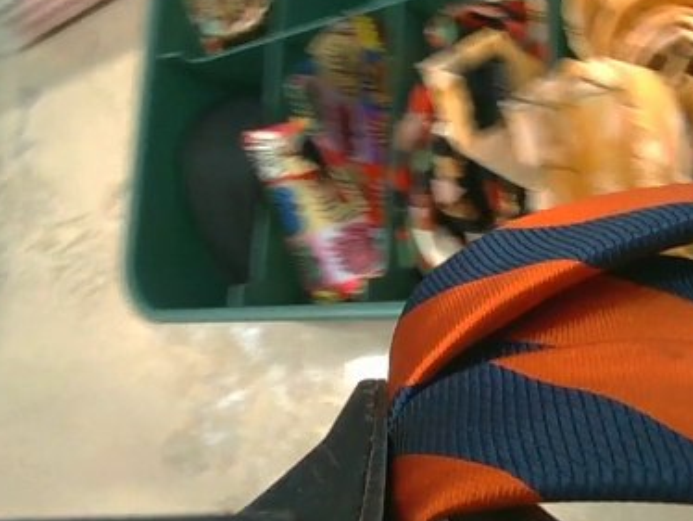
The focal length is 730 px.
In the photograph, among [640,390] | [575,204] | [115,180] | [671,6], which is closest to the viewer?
[640,390]

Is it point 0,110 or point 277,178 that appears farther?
point 0,110

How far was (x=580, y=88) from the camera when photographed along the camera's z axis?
205 mm

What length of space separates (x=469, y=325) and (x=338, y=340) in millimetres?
243

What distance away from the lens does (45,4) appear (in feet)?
1.639

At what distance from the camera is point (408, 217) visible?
0.813 ft

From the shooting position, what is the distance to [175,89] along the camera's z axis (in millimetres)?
334

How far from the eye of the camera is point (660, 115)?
193 mm

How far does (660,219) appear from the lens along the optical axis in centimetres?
10.5

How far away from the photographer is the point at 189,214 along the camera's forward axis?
0.330m

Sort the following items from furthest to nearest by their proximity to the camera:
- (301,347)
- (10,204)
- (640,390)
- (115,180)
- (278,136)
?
(10,204), (115,180), (301,347), (278,136), (640,390)

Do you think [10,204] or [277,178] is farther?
[10,204]

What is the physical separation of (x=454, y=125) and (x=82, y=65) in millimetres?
401

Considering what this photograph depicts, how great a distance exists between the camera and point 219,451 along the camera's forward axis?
1.242 feet

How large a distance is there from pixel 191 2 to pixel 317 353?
0.557 ft

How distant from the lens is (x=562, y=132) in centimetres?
20.6

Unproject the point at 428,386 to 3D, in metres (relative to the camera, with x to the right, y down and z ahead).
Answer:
(0.012, 0.018, 0.103)

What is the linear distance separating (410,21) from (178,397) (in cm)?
24.1

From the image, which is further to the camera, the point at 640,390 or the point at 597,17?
the point at 597,17

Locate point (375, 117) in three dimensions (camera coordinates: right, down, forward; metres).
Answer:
(0.010, -0.049, 0.256)

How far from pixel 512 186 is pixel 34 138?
433mm

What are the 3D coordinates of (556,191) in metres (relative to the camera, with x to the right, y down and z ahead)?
(0.061, -0.020, 0.208)

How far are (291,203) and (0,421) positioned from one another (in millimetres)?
353
